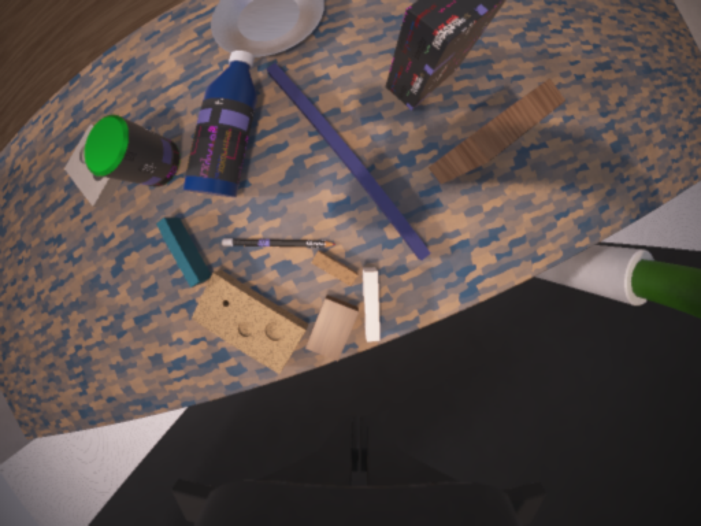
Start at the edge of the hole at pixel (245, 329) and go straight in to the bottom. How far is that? 0.5 centimeters
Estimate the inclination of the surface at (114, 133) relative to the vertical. 90°
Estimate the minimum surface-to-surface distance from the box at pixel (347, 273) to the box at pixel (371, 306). 0.6 centimeters
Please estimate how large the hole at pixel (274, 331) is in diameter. 2.4 centimeters
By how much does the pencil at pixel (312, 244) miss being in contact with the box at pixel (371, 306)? 4.2 centimeters
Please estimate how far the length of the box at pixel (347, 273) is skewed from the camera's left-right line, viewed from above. 31°
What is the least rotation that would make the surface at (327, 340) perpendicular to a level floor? 90°
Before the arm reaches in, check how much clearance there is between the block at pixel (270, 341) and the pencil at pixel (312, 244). 3.1 centimeters
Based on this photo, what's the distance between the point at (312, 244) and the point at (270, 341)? 12.5 centimeters
